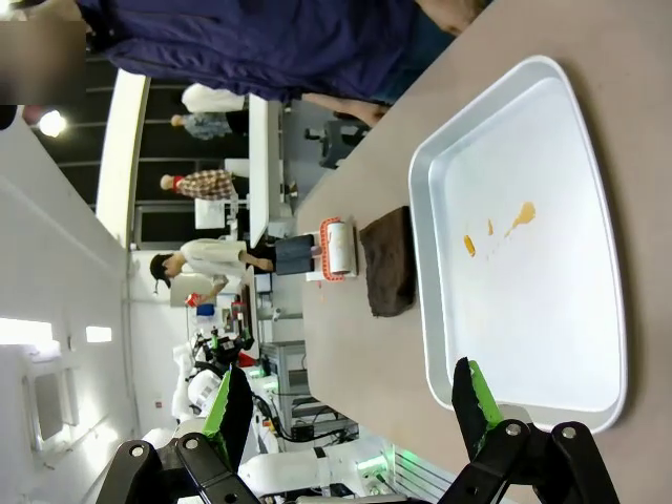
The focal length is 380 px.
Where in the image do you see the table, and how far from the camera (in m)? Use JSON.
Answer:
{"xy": [352, 348], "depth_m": 0.830}

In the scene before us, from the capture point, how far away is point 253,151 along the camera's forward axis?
2.195 metres

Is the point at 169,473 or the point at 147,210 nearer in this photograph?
the point at 169,473

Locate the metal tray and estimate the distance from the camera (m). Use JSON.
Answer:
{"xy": [420, 169], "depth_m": 0.534}

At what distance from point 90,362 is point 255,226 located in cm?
252.6

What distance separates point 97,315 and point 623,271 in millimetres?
4308

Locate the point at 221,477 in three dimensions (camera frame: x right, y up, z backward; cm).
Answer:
(-2.9, -5.5, -8.3)

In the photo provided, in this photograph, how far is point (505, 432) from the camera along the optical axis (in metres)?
0.086

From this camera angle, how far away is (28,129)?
1.941 meters

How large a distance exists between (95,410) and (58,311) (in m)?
1.147

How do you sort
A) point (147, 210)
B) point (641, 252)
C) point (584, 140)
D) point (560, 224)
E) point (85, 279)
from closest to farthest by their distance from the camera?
point (641, 252) < point (584, 140) < point (560, 224) < point (85, 279) < point (147, 210)

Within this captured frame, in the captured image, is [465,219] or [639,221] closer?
[639,221]

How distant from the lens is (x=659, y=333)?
21.8 cm

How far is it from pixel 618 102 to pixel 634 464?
0.310 meters

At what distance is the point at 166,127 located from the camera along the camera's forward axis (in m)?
5.223

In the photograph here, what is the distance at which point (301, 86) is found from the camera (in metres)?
0.734

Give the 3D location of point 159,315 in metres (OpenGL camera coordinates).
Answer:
(-2.472, -0.791, -4.951)

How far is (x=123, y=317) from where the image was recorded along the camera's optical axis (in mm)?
4434

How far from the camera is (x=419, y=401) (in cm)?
56.7
